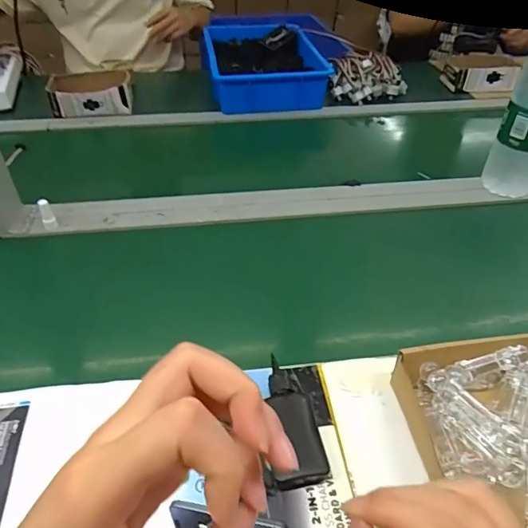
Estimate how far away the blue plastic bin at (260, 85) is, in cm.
120.5
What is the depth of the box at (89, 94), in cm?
109.0
